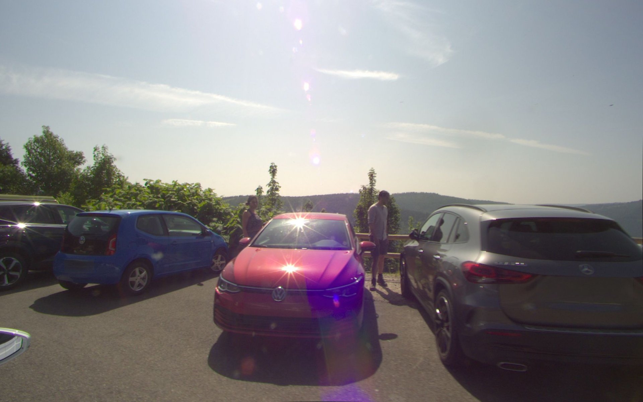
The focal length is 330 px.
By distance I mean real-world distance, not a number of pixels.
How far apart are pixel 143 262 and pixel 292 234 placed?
2.79m

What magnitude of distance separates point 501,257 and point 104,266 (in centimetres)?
574

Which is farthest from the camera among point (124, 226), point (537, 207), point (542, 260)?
point (124, 226)

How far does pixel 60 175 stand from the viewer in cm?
2718

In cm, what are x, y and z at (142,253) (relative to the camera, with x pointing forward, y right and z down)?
(581, -316, 78)

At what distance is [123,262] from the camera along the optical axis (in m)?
5.49

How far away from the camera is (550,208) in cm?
349

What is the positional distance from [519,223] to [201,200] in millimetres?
9873

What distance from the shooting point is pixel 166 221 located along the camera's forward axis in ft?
21.1

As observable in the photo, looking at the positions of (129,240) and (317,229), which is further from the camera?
(317,229)

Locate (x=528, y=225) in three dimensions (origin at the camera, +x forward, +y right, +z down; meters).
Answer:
(2.95, 1.85, 0.16)

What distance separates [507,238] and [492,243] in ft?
0.59

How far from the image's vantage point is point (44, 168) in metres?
26.6

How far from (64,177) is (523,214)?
110 ft

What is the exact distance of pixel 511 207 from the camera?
3.44 m

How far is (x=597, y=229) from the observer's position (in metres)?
2.88

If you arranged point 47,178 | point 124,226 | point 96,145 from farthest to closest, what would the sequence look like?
1. point 47,178
2. point 96,145
3. point 124,226

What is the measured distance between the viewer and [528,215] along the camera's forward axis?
300cm

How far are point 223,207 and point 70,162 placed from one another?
981 inches

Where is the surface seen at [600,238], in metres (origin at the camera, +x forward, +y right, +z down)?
(2.87, 2.43, 0.26)

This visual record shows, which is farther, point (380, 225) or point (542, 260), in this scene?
point (380, 225)

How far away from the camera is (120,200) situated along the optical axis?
472 inches

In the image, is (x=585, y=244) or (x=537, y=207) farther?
(x=537, y=207)
